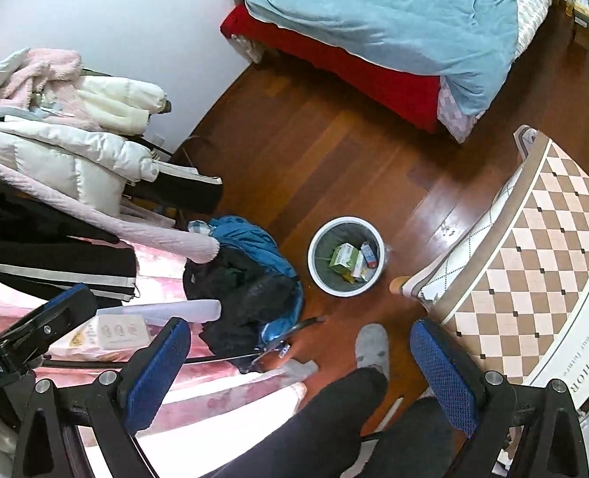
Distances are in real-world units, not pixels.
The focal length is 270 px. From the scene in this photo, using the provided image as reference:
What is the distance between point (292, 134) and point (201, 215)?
0.696 meters

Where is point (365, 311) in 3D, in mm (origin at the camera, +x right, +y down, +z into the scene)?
(276, 282, 995)

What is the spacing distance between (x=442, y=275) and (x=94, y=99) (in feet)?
4.153

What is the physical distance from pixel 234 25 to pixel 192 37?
0.261 m

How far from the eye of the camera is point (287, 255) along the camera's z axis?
121.1 cm

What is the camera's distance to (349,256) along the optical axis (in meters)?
0.911

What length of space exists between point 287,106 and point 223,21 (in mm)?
757

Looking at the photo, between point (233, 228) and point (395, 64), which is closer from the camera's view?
point (395, 64)

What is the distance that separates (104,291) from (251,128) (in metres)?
1.285

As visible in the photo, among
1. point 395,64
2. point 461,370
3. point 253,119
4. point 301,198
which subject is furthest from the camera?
point 253,119

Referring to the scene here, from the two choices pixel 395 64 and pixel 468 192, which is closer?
pixel 395 64

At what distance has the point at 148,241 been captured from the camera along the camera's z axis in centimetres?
67.7

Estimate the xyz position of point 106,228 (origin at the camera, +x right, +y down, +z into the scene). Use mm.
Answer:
(-478, -30, 563)

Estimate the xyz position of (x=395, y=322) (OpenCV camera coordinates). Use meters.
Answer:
(0.381, 0.315, 0.931)

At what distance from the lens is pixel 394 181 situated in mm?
1051

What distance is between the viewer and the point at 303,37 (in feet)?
3.142

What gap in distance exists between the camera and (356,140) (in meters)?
1.173

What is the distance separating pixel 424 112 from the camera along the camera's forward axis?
832 mm

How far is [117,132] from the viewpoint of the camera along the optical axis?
858mm

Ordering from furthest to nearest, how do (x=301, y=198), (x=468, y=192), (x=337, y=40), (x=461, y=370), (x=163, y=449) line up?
(x=301, y=198) → (x=468, y=192) → (x=337, y=40) → (x=163, y=449) → (x=461, y=370)

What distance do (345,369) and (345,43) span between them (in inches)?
49.25

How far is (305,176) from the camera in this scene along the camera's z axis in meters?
1.258

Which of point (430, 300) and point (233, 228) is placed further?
point (233, 228)
